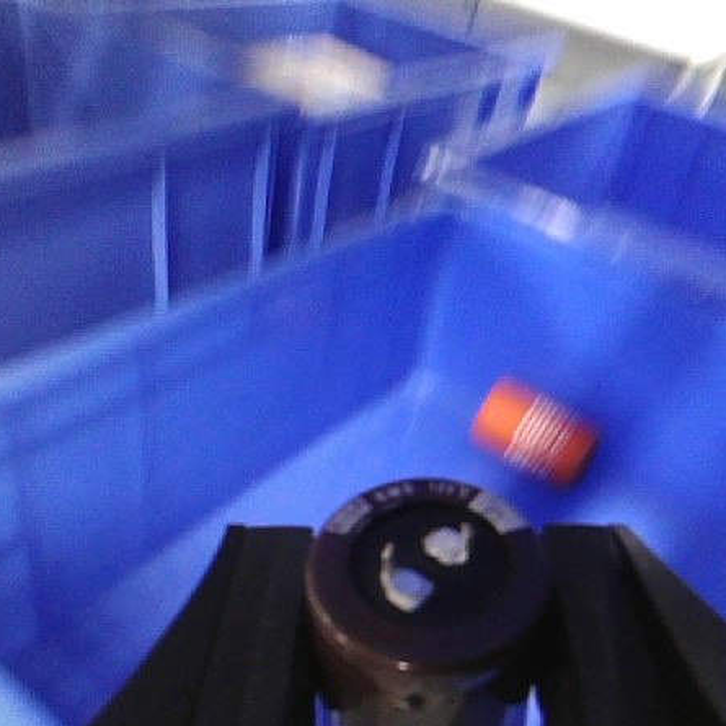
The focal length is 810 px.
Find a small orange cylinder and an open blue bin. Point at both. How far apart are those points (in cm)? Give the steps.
Small orange cylinder: pixel (532, 431), depth ≈ 53.5 cm
Open blue bin: pixel (149, 441), depth ≈ 39.9 cm
Difference across the image ≈ 20.6 cm
Depth difference = 53.5 - 39.9 = 13.6 cm
Straight-line distance = sqrt(difference across the image^2 + depth difference^2) = sqrt(20.6^2 + 13.6^2) = 24.7 cm
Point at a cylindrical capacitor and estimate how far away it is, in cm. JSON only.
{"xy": [423, 596], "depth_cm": 9.4}
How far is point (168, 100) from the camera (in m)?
0.655
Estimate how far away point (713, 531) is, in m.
0.529
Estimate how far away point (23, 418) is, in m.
0.321
